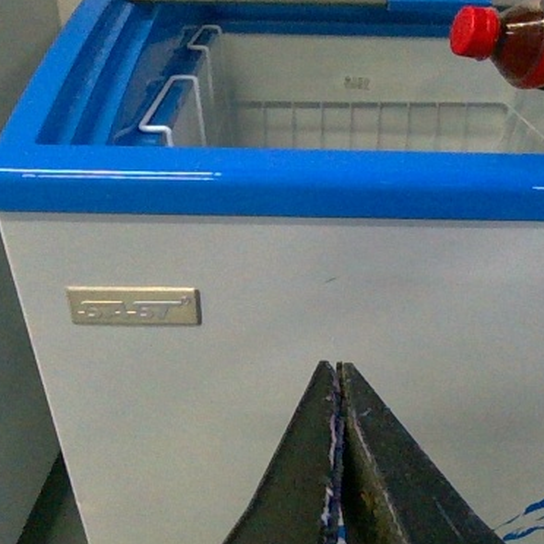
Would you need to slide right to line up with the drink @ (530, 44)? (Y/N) Y
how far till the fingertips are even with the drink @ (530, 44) 24.3 cm
